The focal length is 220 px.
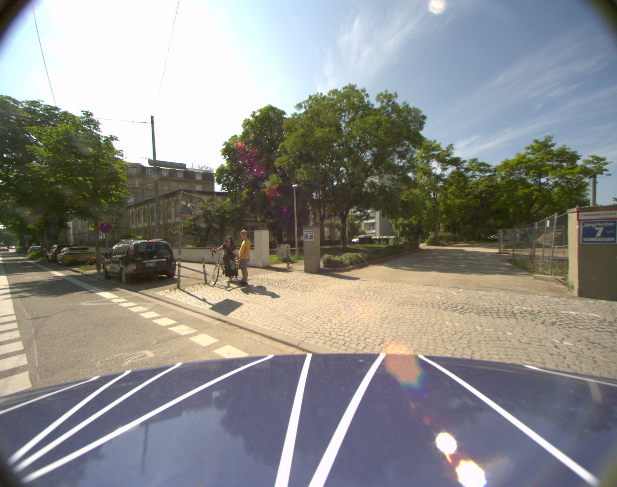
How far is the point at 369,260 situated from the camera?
37.9 ft

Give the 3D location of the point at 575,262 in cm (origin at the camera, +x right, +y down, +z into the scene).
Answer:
(588, 36, 480)

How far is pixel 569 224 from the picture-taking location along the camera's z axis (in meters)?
4.99

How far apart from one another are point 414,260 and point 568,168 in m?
22.8

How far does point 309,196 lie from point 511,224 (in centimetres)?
6076

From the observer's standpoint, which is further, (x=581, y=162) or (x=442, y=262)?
(x=581, y=162)

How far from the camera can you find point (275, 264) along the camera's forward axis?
12.0 m

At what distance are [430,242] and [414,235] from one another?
82.9 feet

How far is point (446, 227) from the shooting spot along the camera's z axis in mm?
41384

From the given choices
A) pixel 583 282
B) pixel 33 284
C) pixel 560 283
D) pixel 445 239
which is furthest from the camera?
pixel 445 239

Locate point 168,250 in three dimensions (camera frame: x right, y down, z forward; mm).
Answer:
(-5639, 194, 8655)

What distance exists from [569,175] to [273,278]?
29620 mm

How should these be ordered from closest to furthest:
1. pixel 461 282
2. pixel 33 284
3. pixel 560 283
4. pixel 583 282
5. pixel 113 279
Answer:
pixel 583 282, pixel 560 283, pixel 461 282, pixel 113 279, pixel 33 284

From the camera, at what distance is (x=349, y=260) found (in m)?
10.0

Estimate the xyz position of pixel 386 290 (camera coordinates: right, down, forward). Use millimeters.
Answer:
(2273, 1337, 6431)

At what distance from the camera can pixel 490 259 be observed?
1419 centimetres

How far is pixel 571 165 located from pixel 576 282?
100 feet

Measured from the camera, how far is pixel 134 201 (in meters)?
37.1

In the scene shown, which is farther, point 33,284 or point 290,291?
point 33,284

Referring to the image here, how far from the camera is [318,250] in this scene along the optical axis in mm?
8926

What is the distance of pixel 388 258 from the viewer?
1402 centimetres

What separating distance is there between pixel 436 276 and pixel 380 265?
11.2 ft

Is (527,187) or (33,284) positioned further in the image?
(527,187)
